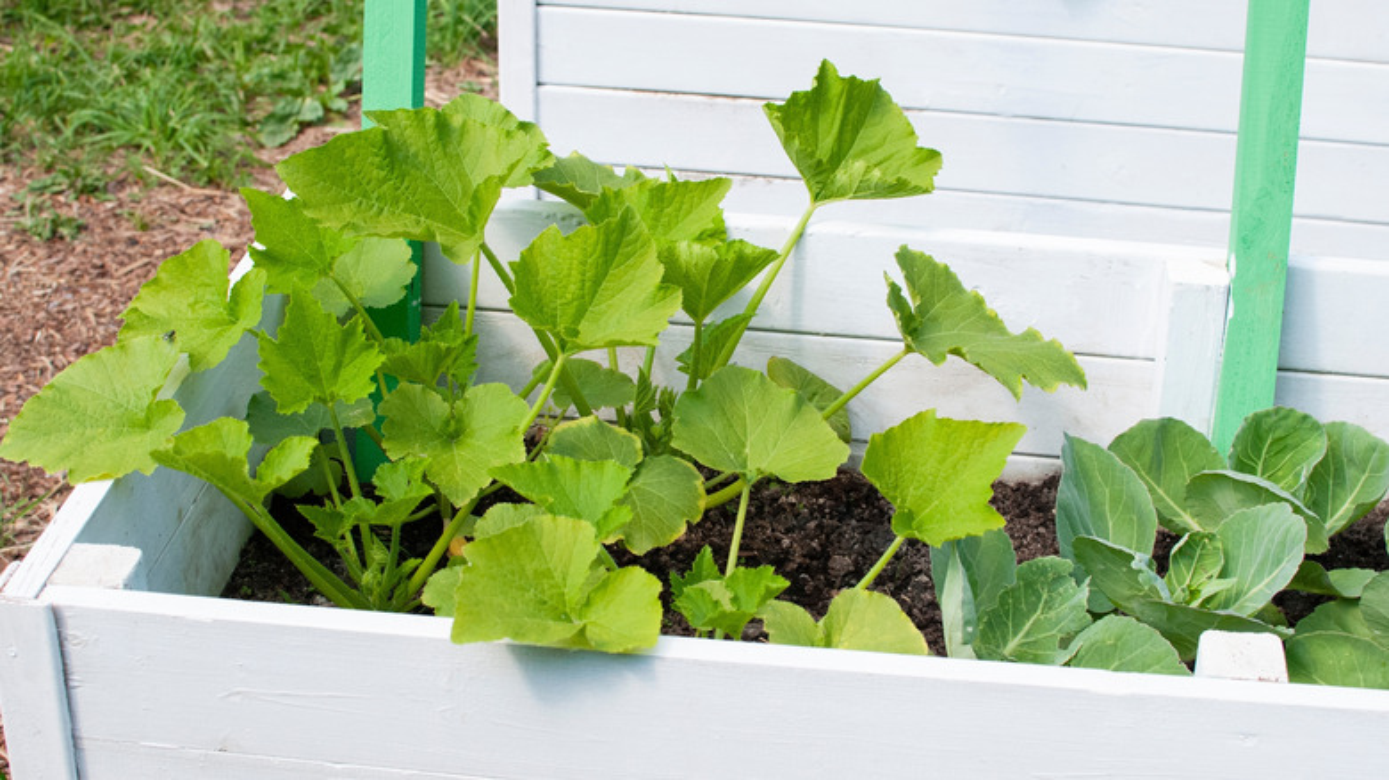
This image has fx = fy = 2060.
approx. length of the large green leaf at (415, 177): 0.2 m
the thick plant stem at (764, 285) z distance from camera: 2.0 m
